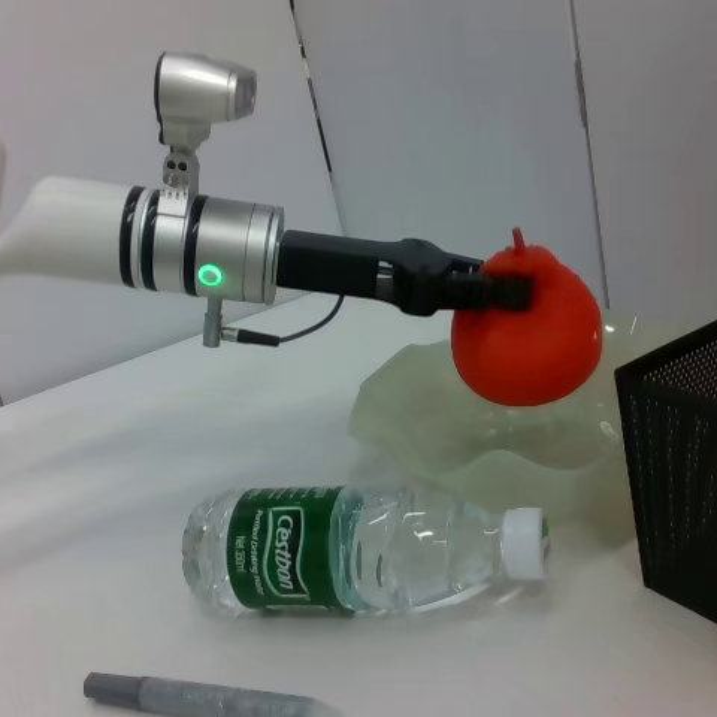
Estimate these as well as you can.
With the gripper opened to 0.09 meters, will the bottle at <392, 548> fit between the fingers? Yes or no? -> yes
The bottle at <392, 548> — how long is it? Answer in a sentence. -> The length of the bottle at <392, 548> is about 7 inches.
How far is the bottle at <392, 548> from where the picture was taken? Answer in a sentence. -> In this image, the depth of the bottle at <392, 548> is roughly 17 inches.
